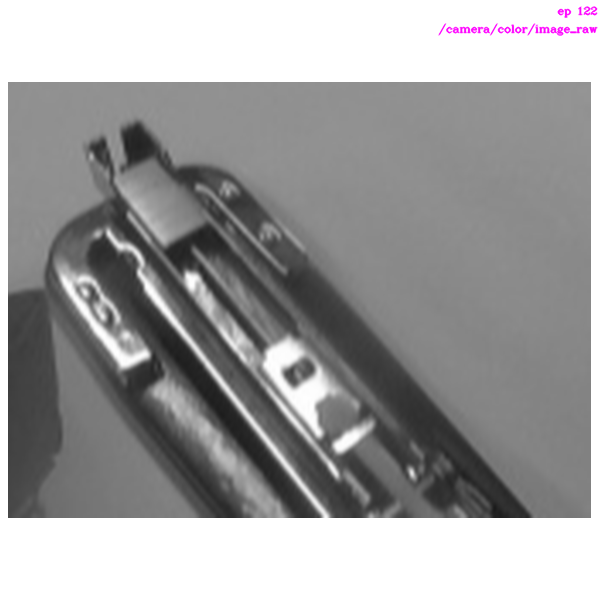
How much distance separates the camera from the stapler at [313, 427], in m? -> 0.139 metres
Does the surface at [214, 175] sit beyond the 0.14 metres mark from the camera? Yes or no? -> Yes
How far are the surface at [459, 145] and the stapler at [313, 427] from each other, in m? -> 0.117 metres
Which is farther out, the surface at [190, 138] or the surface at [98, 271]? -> The surface at [190, 138]
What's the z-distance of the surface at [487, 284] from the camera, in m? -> 0.193 metres
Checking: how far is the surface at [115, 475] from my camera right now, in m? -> 0.166 metres
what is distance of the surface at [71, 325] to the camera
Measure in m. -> 0.177 metres
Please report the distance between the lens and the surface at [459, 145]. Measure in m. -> 0.221 metres
